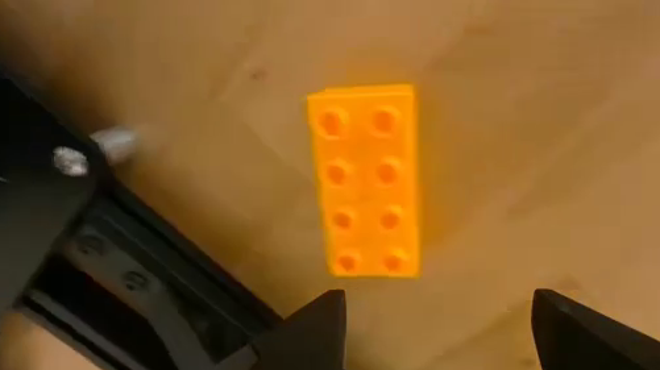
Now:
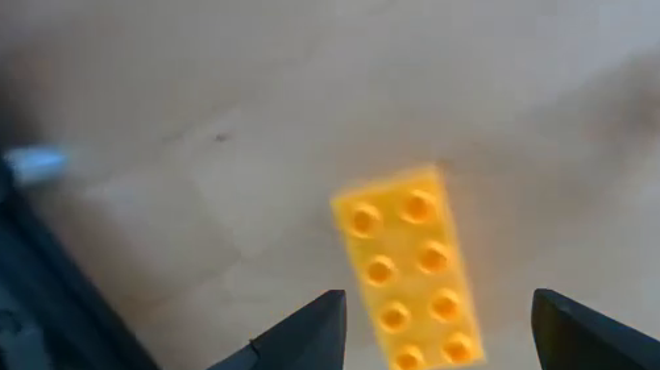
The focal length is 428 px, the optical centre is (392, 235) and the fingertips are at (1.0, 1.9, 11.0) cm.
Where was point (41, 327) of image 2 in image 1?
[163, 281]
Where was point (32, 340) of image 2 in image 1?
[159, 293]
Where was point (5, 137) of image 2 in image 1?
[89, 123]
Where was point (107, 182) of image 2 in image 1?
[177, 144]
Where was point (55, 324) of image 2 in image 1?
[173, 277]
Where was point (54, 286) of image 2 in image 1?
[162, 248]
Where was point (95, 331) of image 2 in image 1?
[204, 281]
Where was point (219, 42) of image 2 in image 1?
out of view
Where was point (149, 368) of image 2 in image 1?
[259, 304]
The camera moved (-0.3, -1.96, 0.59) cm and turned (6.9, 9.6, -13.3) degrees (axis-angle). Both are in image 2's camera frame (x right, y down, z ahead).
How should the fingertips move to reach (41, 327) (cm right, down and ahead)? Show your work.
Match in image 1: (163, 281)
Lens distortion: small
Without the rotation = (163, 281) rotated by (-6.9, -9.6, 13.3) degrees = (45, 272)
Parallax in y = 272 - 327 = -55 px
Pixels from centre = 272 - 235 = 37 px
Depth = (focal length * move down - pixels from centre * move ahead) / parallax = (428 * (-1.96) - 37 * 0.59) / (-55) = (-838.88 - 21.83) / (-55) = -860.71 / (-55) = 15.6 cm
Right of the camera ~ -13.0 cm
Down from the camera ~ 3.4 cm
Offset = (right, down, depth) - fingertips = (-13.0, 3.4, 15.6) - (1.0, 1.9, 11.0) = (-14.0, 1.5, 4.6) cm
Would closing now pinch that exact spot? no
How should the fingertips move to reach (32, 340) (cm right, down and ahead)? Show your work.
Match in image 1: (159, 293)
Lens distortion: small
Without the rotation = (159, 293) rotated by (-6.9, -9.6, 13.3) degrees = (36, 284)
Parallax in y = 284 - 340 = -56 px
Pixels from centre = 284 - 235 = 49 px
Depth = (focal length * move down - pixels from centre * move ahead) / parallax = (428 * (-1.96) - 49 * 0.59) / (-56) = (-838.88 - 28.91) / (-56) = -867.79 / (-56) = 15.5 cm
Right of the camera ~ -13.3 cm
Down from the camera ~ 3.8 cm
Offset = (right, down, depth) - fingertips = (-13.3, 3.8, 15.5) - (1.0, 1.9, 11.0) = (-14.3, 1.9, 4.5) cm
Would closing now pinch that exact spot? no
